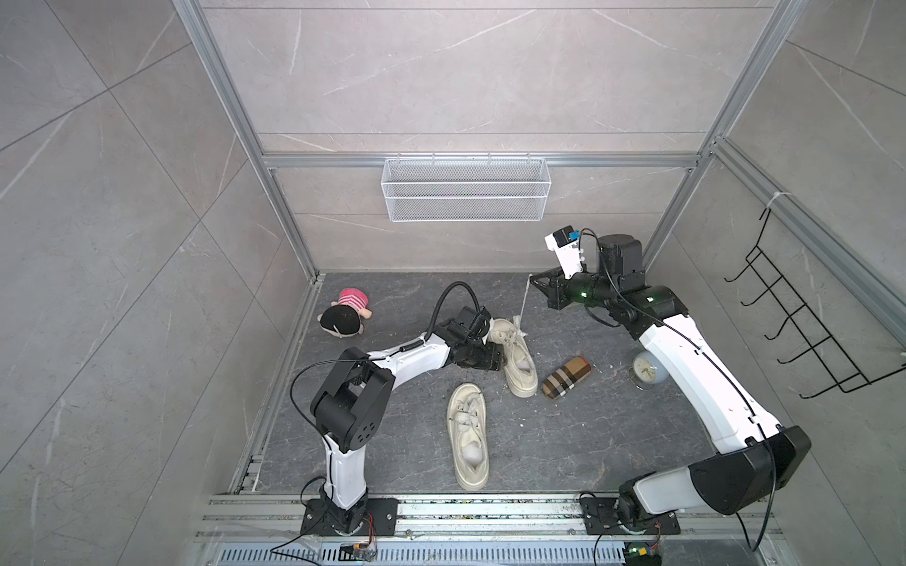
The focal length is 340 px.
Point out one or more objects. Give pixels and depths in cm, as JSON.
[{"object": "pink plush doll", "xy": [343, 317], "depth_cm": 99.3}, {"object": "white wire mesh basket", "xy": [408, 195], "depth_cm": 95.6}, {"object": "aluminium front rail", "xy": [239, 528], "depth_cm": 74.4}, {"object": "black wire hook rack", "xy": [848, 376], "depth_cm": 59.2}, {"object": "aluminium corner frame post", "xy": [773, 28], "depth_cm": 71.5}]
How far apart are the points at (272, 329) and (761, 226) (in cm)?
128.4
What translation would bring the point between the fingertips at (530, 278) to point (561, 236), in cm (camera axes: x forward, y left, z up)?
-11.2, -3.4, 7.1
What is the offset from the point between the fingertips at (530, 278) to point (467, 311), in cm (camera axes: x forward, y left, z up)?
2.0, 13.5, -6.9
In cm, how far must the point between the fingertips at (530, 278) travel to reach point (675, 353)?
32.0
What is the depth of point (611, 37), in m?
0.740
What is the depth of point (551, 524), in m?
0.747
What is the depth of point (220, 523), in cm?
75.1
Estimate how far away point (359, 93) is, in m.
0.817
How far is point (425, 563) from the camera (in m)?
0.704
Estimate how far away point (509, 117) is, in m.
0.860
